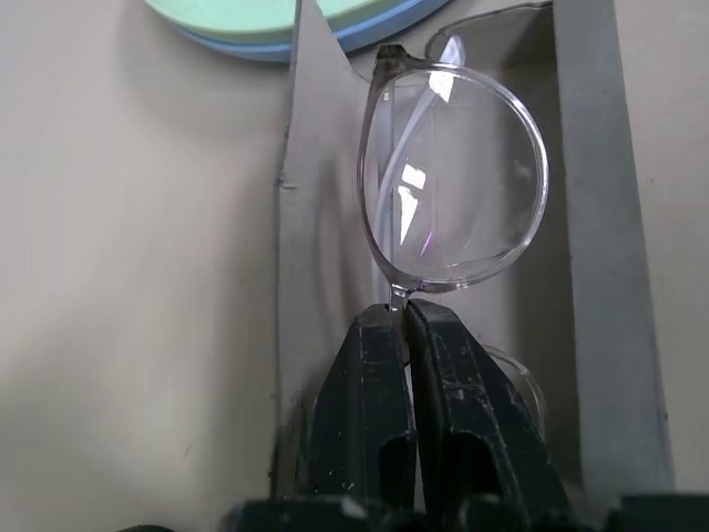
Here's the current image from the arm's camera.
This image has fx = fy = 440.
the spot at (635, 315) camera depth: 9 centimeters
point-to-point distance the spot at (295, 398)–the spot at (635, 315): 7 centimeters
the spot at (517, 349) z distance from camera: 12 centimeters
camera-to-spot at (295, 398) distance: 9 centimeters
